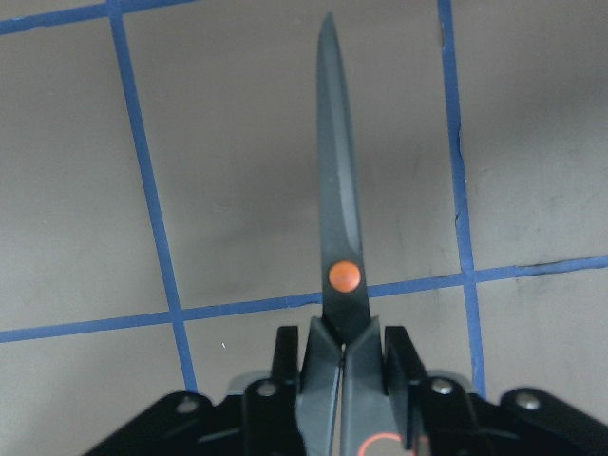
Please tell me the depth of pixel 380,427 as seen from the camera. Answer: 5.6 inches from the camera.
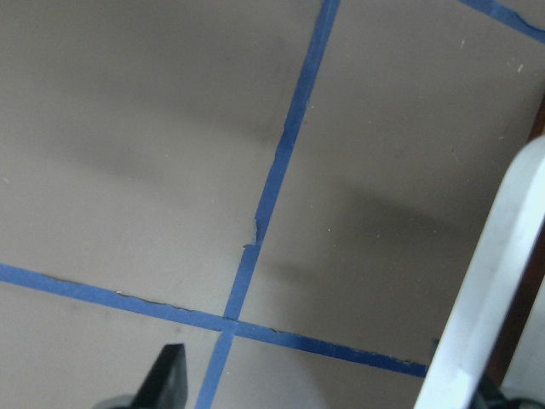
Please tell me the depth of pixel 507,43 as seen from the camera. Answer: 10.1 inches from the camera.
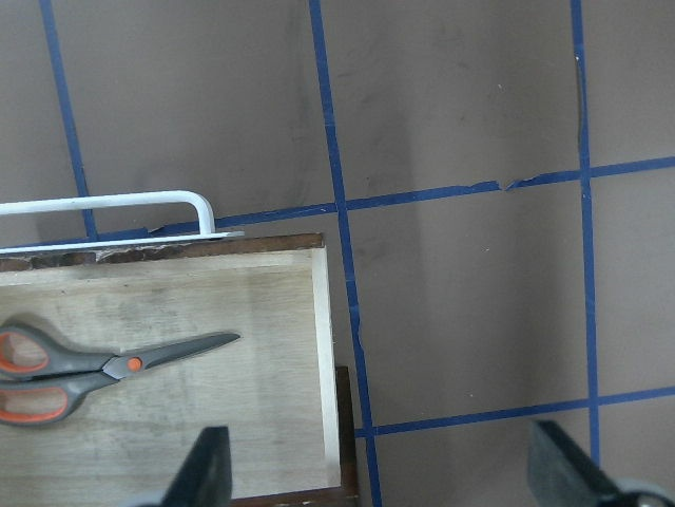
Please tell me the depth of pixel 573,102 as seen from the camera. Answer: 18.1 inches from the camera.
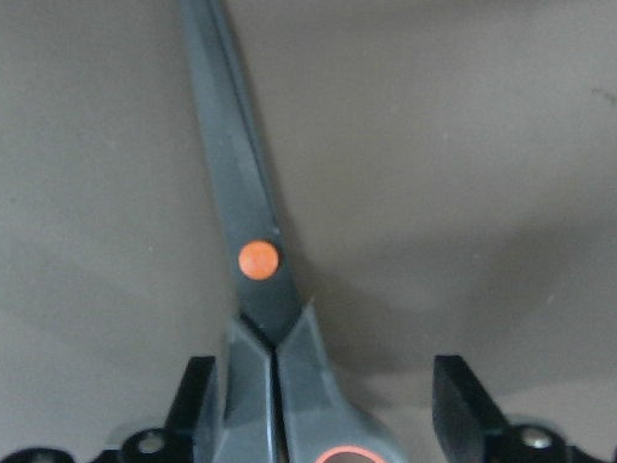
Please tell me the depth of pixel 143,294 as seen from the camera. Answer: 6.3 inches from the camera.
